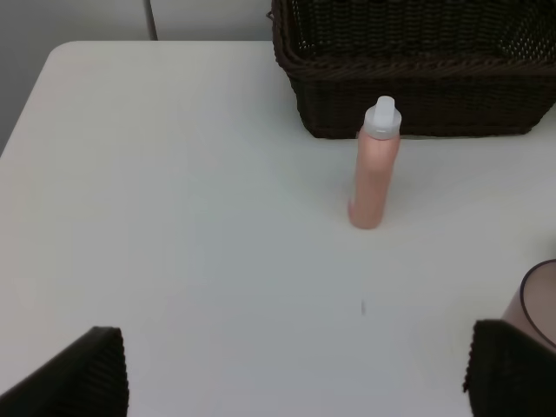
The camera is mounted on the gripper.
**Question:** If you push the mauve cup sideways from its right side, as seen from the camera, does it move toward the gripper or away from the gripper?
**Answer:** toward the gripper

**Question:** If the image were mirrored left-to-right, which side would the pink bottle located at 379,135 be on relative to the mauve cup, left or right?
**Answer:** right

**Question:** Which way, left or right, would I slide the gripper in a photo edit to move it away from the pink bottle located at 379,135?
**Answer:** left

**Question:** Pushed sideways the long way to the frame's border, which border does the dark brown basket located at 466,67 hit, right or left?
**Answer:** left

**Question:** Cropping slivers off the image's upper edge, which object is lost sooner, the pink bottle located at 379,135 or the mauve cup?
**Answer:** the pink bottle

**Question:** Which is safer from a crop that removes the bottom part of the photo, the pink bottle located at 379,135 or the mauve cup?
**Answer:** the pink bottle

